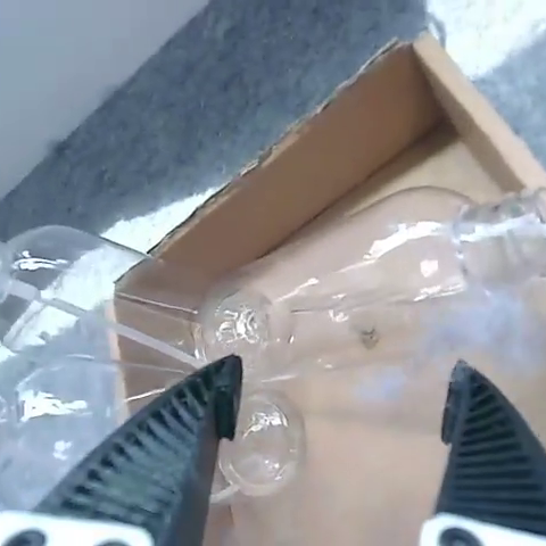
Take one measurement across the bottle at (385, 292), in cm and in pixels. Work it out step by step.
Actual span ≈ 5.7 cm
Edges: (351, 214), (412, 353)
Apparent span = √((412 − 351)² + (353 − 214)²) = 152 px
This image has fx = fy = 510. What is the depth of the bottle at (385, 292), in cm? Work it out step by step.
Depth = focal length × actual span / apparent span = 510 × 5.7 / 152 = 19.1 cm
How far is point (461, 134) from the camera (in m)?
0.173
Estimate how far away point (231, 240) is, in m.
0.203
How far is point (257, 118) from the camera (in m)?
0.247
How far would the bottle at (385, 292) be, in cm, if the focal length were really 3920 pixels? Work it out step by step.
Depth = focal length × actual span / apparent span = 3920 × 5.7 / 152 = 147.0 cm
